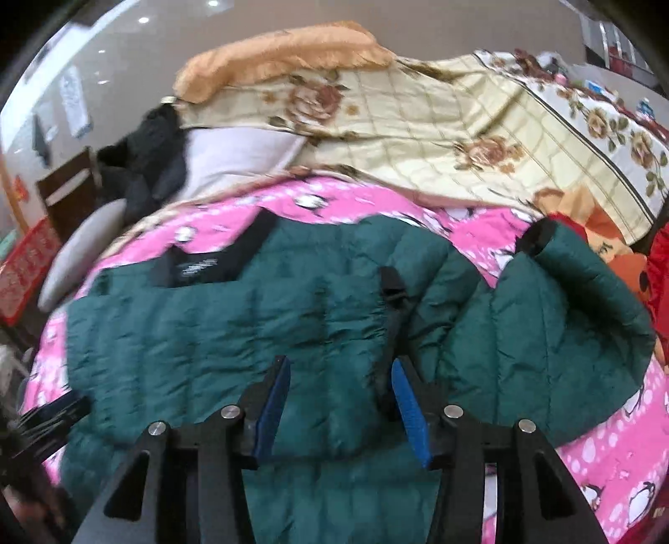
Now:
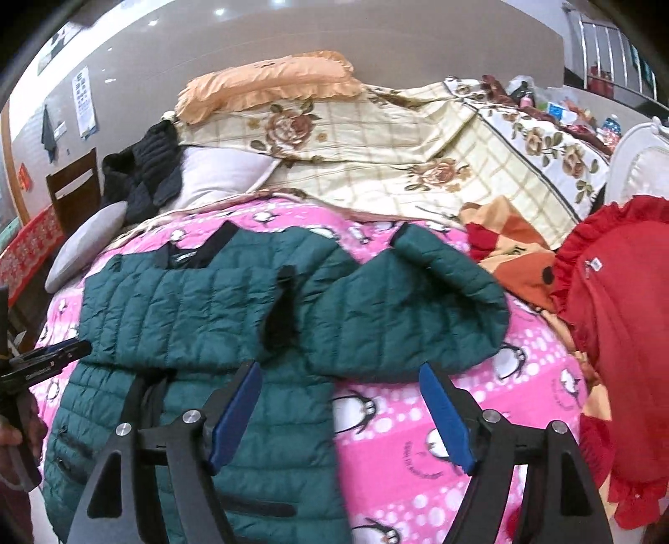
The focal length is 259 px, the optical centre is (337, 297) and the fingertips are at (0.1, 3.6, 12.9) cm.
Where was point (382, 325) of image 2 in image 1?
[549, 380]
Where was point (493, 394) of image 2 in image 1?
[623, 434]
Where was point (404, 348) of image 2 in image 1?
[570, 407]
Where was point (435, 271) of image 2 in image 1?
[593, 293]
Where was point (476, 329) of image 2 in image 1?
[619, 363]
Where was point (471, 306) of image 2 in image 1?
[605, 330]
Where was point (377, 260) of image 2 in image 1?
[522, 275]
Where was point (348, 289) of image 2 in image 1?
[500, 326]
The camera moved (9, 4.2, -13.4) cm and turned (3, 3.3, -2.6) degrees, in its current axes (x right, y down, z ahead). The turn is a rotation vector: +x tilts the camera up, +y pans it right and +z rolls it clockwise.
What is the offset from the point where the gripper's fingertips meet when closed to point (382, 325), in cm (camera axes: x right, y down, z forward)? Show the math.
In image 1: (549, 380)
Lens distortion: too large to triangulate
Estimated depth: about 26.8 cm
Right of the camera = (x - centre x) * depth / focal length = (382 - 337) * 26.8 / 259 = 4.7 cm
Down from the camera = (y - centre y) * depth / focal length = (325 - 297) * 26.8 / 259 = 2.9 cm
From the fingertips = (right, down, depth) - fingertips = (4.7, 2.9, 26.8) - (0.1, 3.6, 12.9) = (4.6, -0.7, 13.9) cm
Between the fingers? no
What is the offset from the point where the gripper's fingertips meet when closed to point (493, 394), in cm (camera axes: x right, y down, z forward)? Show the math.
In image 1: (623, 434)
Lens distortion: too large to triangulate
Estimated depth: about 23.9 cm
Right of the camera: about 17.7 cm
Down from the camera: about 11.0 cm
From the fingertips = (right, down, depth) - fingertips = (17.7, 11.0, 23.9) - (0.1, 3.6, 12.9) = (17.6, 7.4, 11.0) cm
Between the fingers? no
